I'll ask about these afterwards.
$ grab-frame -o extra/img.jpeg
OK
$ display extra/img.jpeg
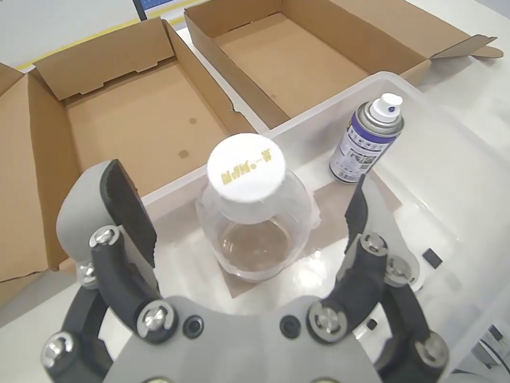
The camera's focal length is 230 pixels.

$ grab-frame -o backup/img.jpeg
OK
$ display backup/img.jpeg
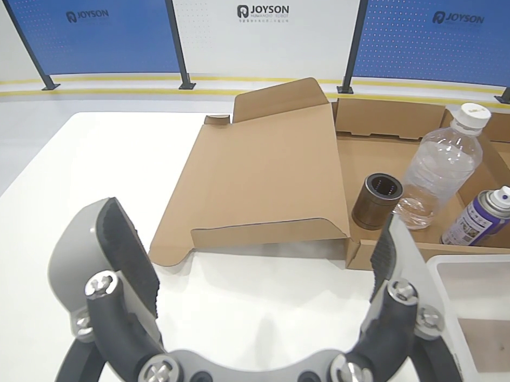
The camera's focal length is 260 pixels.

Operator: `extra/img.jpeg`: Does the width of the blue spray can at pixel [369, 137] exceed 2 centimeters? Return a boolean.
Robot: True
